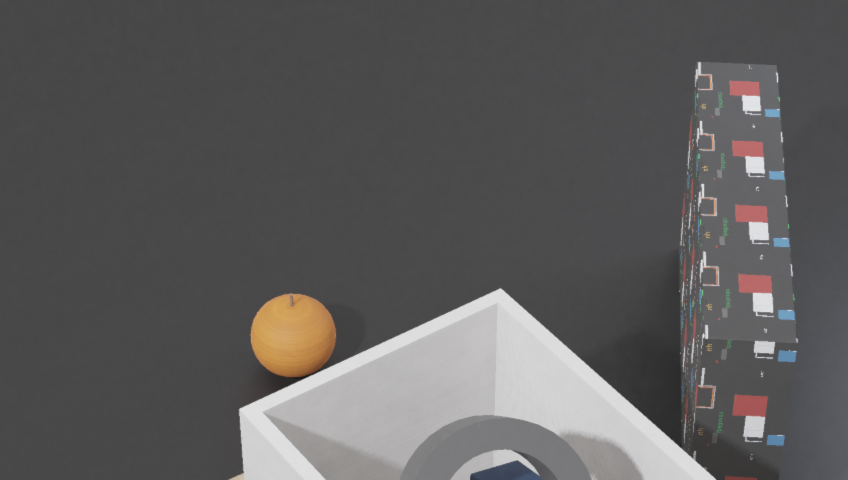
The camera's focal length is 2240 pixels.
Of the box at <736, 276> and the point at <599, 341>, is the latter farther from the camera? -> Yes
How far is the point at <712, 325> to the point at <694, 218>? I need it in feet. Answer in a sentence. -> The vector from the point at <712, 325> to the point at <694, 218> has a length of 0.5 feet.
Under 3 feet from the camera, the point at <452, 435>? -> No
please estimate depth for the point at <694, 218>
I need it in feet. Answer in a sentence. -> As far as I can tell, the point at <694, 218> is 5.2 feet from the camera.
I'd like the distance from the camera to the point at <712, 325>. I need it in feet. Answer in a sentence. -> Measured from the camera, the point at <712, 325> is 4.7 feet away.
Estimate depth: the point at <711, 299>. I need it in feet. Answer in a sentence. -> Seen from the camera, the point at <711, 299> lies at a depth of 4.7 feet.
Distance of the point at <41, 258> from the lens? I need it in feet. Answer in a sentence. -> In this image, the depth of the point at <41, 258> is roughly 5.8 feet.
Kindly provide the distance between the point at <599, 341> and the box at <736, 276>. I need it in feet. Answer in a sentence. -> The real-world distance between the point at <599, 341> and the box at <736, 276> is approximately 0.8 feet.
